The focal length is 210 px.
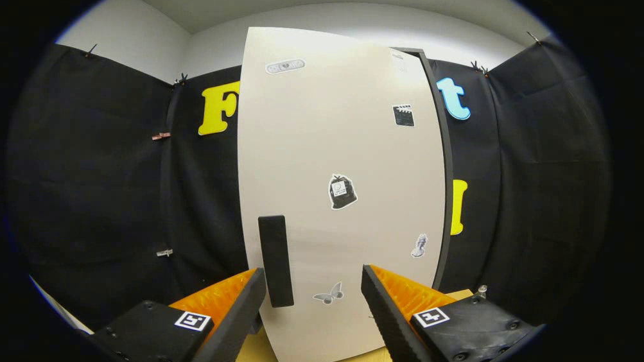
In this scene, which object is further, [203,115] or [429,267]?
[203,115]

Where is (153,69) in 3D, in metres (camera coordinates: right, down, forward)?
(-0.900, -0.706, 0.697)

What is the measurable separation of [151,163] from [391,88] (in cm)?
101.5

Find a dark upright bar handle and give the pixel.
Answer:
[275, 261]

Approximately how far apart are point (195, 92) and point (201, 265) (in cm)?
98.1

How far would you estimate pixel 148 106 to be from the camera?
681 mm

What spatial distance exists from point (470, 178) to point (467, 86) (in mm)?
526

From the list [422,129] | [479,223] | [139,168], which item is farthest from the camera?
[479,223]

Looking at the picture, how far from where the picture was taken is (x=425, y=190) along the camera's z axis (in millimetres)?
300

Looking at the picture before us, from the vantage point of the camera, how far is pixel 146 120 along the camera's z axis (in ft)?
2.242

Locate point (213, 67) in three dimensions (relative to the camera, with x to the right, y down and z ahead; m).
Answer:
(-0.574, -0.707, 0.867)

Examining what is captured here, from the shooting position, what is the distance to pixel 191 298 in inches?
3.37

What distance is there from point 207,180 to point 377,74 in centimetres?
82.4

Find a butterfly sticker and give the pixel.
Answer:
[330, 296]

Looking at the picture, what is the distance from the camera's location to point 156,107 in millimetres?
730

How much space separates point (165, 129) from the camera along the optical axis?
2.649 ft

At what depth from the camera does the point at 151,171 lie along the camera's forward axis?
74.4cm

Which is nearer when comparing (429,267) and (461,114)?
(429,267)

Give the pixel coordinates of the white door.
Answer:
(338, 156)

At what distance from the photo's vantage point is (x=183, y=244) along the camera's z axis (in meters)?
0.832
